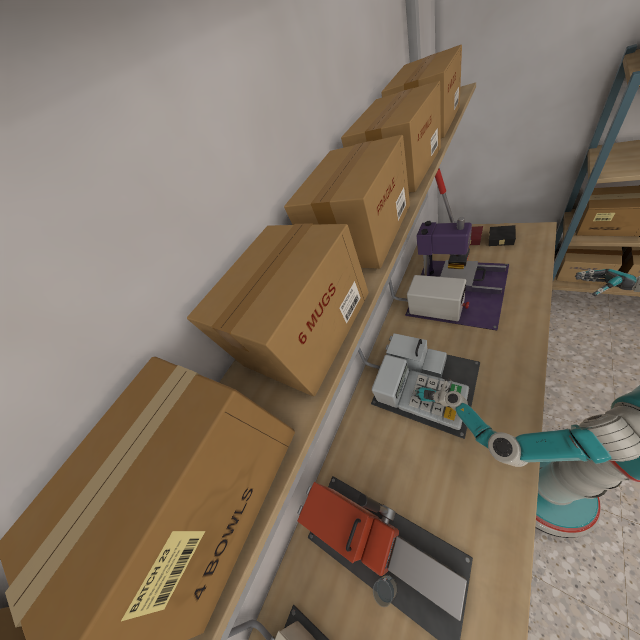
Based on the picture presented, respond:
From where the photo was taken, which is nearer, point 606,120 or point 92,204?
point 92,204

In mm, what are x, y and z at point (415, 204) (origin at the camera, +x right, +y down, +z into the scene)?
(267, -323, 718)

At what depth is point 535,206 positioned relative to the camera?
5.770 ft

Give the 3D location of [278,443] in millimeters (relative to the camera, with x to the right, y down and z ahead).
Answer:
(-65, 192, 400)

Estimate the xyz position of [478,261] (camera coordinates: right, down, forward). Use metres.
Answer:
(0.894, -0.330, 1.447)

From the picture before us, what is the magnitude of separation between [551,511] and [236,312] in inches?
70.26

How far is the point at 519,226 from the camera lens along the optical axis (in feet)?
4.909

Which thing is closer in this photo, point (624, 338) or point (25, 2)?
point (25, 2)

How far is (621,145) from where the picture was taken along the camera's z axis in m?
1.326

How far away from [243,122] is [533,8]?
1628 mm

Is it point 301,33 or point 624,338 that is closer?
point 301,33

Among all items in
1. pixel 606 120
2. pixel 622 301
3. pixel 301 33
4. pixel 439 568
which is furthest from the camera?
pixel 622 301

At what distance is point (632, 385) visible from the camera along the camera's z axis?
155.6 cm

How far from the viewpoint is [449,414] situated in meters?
0.984

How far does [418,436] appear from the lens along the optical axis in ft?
3.372

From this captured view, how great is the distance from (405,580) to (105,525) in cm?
87.8

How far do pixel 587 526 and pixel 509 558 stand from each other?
0.861m

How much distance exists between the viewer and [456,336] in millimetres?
1225

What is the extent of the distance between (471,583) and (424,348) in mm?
741

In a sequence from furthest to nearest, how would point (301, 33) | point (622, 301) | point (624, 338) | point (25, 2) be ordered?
point (622, 301) → point (624, 338) → point (301, 33) → point (25, 2)

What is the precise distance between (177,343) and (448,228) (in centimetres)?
122.6

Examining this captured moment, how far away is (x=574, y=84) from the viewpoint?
1.273 m

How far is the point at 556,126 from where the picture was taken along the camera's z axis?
1.415 meters
